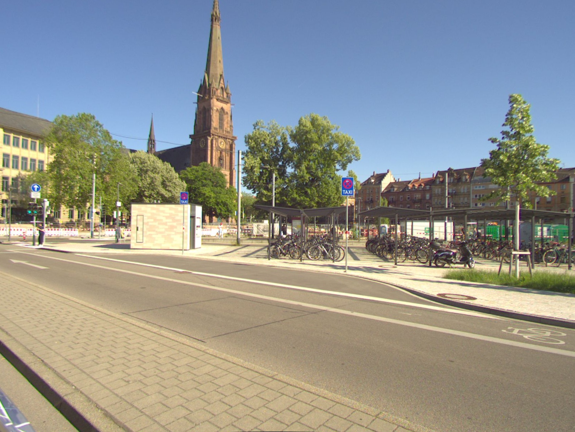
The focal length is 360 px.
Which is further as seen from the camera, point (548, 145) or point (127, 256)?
point (127, 256)

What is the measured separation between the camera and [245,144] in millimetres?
64240

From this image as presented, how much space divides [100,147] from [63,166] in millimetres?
6674

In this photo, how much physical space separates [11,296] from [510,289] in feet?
37.9

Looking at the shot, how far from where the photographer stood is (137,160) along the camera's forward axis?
71.3 meters

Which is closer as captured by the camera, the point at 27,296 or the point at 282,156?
the point at 27,296

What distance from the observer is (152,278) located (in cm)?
1073

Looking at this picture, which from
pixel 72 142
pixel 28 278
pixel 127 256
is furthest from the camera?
pixel 72 142

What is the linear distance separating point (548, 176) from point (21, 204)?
242ft

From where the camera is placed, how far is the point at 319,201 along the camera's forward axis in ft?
190

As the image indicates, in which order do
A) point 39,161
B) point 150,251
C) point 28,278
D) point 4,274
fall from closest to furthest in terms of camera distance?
point 28,278 < point 4,274 < point 150,251 < point 39,161

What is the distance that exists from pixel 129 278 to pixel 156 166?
65566mm

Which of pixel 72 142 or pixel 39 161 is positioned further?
pixel 39 161

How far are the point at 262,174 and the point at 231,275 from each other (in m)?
51.3

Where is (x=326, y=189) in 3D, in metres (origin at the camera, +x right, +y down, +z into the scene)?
(6.34, -4.13, 58.40)

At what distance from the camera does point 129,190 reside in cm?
6523

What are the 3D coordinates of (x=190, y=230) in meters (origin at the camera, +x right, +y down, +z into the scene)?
(-6.33, 0.93, 23.20)

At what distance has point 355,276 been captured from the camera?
1134 centimetres

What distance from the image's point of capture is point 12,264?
13.6 metres

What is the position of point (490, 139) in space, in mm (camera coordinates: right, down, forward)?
(6648, -2455, 11975)

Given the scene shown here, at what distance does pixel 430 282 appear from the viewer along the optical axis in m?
10.7

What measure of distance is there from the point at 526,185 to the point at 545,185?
1.04m

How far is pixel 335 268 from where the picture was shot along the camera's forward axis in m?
14.1
